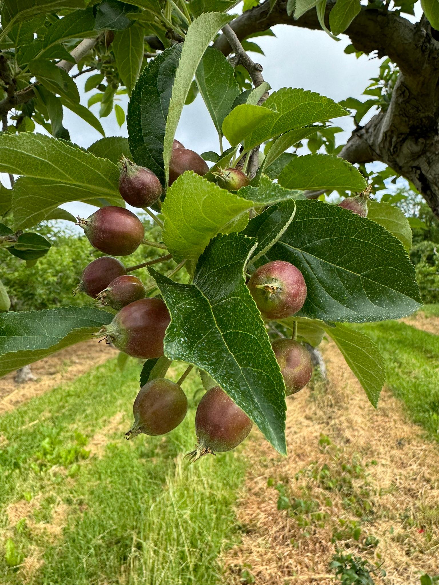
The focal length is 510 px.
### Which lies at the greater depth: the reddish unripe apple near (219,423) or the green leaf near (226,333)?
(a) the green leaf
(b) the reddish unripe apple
b

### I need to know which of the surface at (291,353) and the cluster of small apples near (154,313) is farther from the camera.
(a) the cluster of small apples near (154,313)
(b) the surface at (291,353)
b

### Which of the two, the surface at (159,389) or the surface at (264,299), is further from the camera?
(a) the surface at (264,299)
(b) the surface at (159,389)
b

